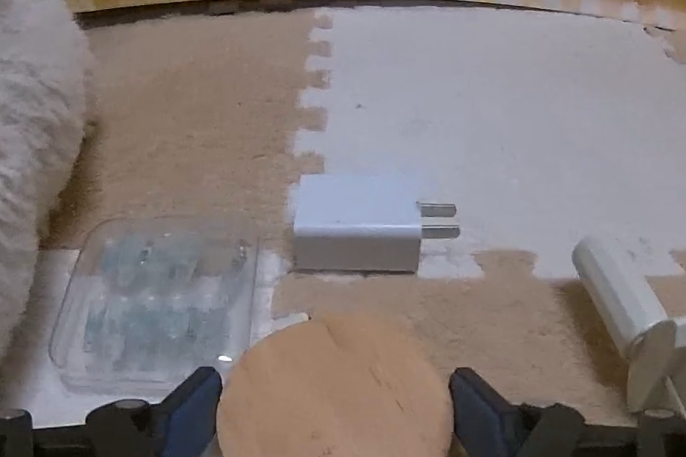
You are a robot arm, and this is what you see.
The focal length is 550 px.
With y measured downward from the top of the image, whose center has the higher y number, the white charger plug or the round wooden disc?
(1) the white charger plug (2) the round wooden disc
2
Rejecting the object shown lower in the frame, which of the round wooden disc or the white charger plug would be chosen?
(1) the round wooden disc (2) the white charger plug
2
